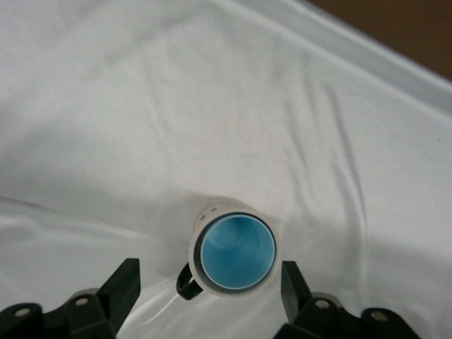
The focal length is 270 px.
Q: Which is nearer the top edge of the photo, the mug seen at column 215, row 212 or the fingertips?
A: the mug seen at column 215, row 212
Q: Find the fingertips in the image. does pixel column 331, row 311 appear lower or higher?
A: lower
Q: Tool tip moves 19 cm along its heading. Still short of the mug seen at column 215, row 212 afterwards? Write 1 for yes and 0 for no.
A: 0
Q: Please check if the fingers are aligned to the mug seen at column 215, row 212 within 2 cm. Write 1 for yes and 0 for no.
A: 1
